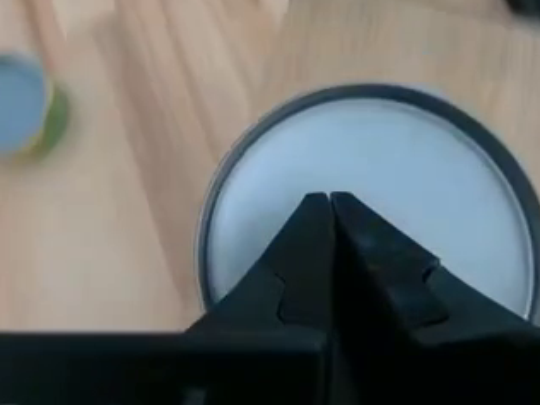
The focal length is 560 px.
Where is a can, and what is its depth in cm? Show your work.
Location: (9, 101)
Endpoints: (9, 55), (9, 158)
Apparent size = 158 - 55 = 103 px
True size ≈ 6.5 cm
Depth = focal length × true size / apparent size = 560 × 6.5 / 103 = 35.3 cm
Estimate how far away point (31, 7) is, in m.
0.392
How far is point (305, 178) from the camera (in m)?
0.116
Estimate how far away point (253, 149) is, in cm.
11.8
